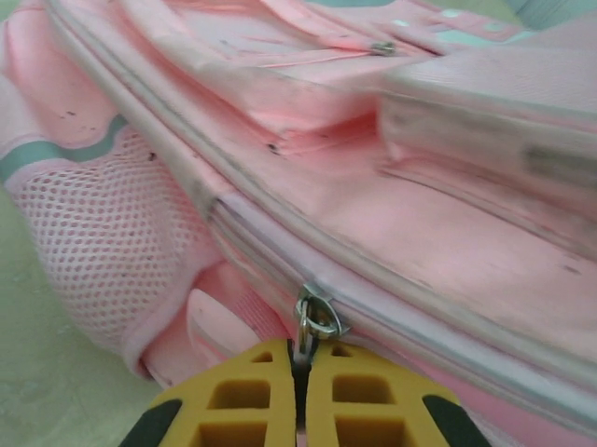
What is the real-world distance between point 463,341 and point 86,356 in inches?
7.08

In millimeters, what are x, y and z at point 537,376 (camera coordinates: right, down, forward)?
(46, 29, 68)

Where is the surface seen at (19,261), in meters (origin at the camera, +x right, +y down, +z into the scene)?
(-0.143, 0.021, 0.187)

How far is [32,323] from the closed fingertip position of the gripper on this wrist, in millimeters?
156

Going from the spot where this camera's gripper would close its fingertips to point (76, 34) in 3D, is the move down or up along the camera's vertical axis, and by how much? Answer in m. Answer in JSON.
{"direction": "up", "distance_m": 0.111}

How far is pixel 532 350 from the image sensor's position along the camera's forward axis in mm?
69

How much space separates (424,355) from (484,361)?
0.036ft

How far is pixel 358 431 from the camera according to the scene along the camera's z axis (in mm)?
58

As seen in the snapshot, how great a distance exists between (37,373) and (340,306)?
0.552ft

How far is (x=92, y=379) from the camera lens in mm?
176

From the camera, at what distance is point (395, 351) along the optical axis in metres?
0.078

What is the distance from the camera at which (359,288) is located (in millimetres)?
80

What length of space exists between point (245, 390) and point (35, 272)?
0.562 feet

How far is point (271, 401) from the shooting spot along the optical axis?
62 mm

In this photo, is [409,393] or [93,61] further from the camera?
[93,61]

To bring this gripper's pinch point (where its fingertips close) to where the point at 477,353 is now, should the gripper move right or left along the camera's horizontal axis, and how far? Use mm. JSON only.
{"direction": "right", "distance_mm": 35}

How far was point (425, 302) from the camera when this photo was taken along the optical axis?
0.075m

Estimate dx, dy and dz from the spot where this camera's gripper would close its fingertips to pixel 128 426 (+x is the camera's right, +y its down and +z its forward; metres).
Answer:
(-0.081, 0.065, 0.079)

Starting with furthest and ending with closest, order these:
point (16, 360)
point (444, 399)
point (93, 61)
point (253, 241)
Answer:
point (16, 360) → point (93, 61) → point (253, 241) → point (444, 399)

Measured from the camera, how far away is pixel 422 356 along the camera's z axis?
7.4 cm

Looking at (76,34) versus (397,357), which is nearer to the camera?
(397,357)

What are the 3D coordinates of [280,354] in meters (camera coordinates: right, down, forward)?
(-0.003, 0.029, 0.080)

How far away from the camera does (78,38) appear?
0.483 ft

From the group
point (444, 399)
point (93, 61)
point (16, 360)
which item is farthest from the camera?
point (16, 360)

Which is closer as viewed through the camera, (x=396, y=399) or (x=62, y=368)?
(x=396, y=399)

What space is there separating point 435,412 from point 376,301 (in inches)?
0.99

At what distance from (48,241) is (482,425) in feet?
0.457
